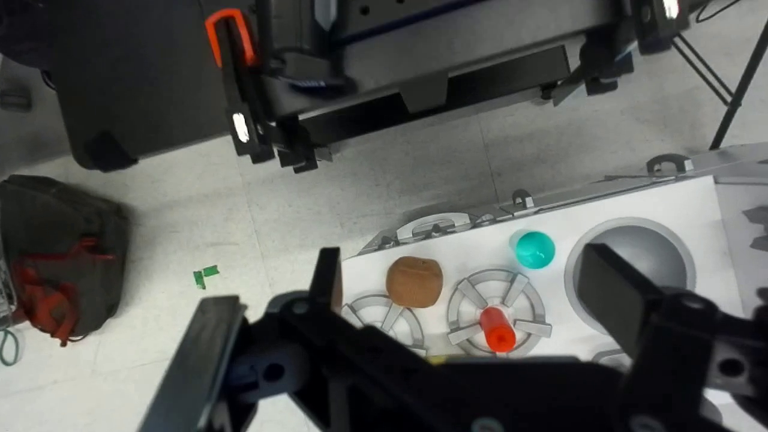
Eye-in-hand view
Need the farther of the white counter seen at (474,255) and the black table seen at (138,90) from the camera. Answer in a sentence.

Depth comparison of the white counter seen at (474,255) and the black table seen at (138,90): the farther is the white counter.

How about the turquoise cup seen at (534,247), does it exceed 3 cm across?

yes

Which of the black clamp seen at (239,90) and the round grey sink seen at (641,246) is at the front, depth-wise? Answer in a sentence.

Depth-wise, of the black clamp seen at (239,90) and the round grey sink seen at (641,246), the nearer is the black clamp.

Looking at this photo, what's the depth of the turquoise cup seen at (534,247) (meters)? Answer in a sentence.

The turquoise cup seen at (534,247) lies at roughly 0.547 m from the camera.

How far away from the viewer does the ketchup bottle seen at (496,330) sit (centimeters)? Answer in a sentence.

The depth of the ketchup bottle seen at (496,330) is 52.9 cm.

